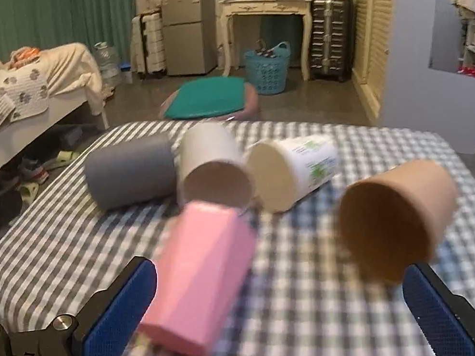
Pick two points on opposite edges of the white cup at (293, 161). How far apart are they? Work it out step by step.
Physical size ≈ 5.7 cm
Edges: (286, 138), (304, 196)
Apparent size = √((304 − 286)² + (196 − 138)²) = 61 px
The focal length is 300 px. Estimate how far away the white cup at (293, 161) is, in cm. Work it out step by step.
Distance = focal length × physical size ÷ apparent size = 300 × 5.7 ÷ 61 = 28.0 cm
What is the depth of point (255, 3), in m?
2.12
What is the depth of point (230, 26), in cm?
238.3
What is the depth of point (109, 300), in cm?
7.5
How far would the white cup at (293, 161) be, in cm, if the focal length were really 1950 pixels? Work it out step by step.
Distance = focal length × physical size ÷ apparent size = 1950 × 5.7 ÷ 61 = 182.2 cm
